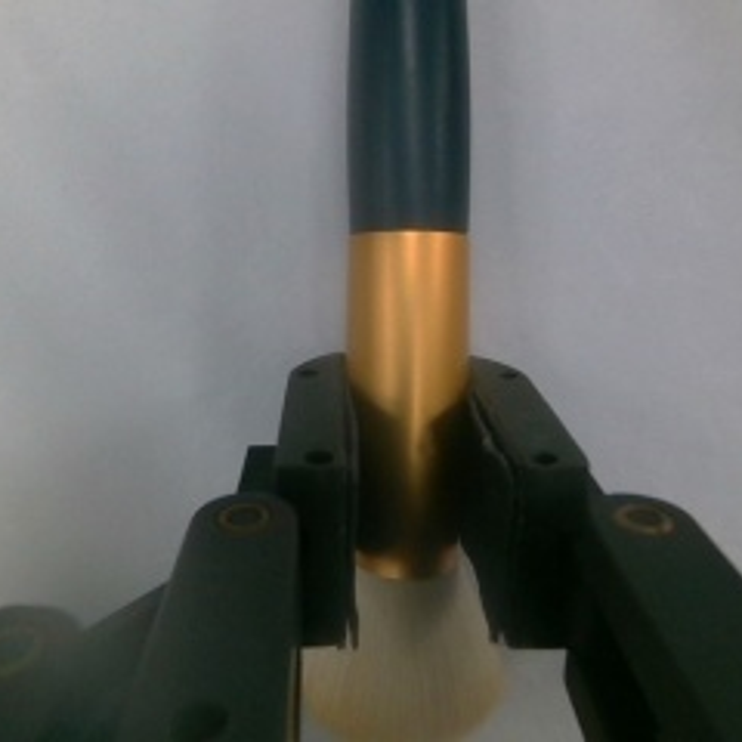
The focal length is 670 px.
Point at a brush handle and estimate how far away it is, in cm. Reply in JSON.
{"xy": [409, 88], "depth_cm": 7.3}
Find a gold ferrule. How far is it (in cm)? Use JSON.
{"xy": [409, 270], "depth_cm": 7.4}
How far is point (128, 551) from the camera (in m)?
0.117
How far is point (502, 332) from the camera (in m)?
0.109
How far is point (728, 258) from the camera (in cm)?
10.6
